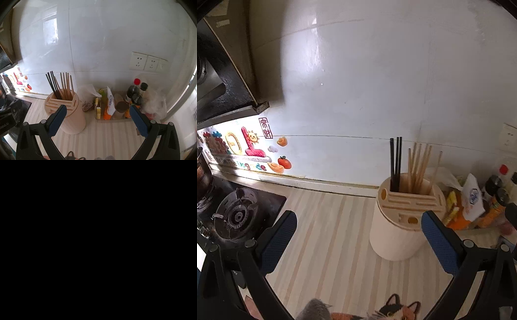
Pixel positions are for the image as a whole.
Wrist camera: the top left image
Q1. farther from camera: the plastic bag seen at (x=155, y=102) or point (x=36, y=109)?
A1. point (x=36, y=109)

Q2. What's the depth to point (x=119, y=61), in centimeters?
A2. 29.6

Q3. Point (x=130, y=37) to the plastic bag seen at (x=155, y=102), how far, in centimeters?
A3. 31.5

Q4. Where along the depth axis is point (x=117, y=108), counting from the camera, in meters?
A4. 0.329

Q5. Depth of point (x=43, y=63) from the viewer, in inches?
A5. 11.5

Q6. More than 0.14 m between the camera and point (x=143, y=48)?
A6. yes

